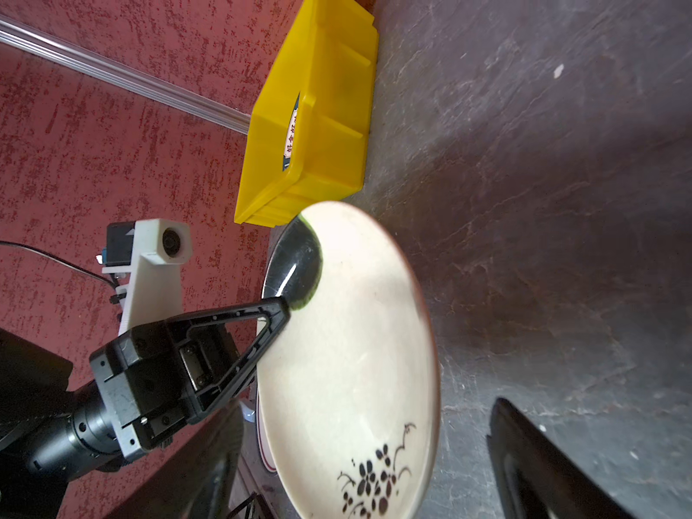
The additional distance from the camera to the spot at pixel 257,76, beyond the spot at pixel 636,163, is 50.7 cm.
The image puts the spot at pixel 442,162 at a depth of 25.3 cm.
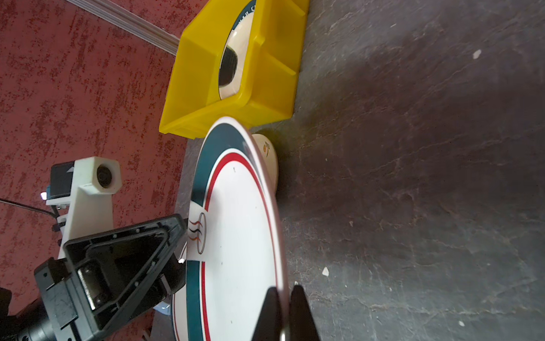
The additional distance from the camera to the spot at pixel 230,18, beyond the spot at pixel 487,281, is 33.7 cm.
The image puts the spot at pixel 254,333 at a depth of 7.5 cm.
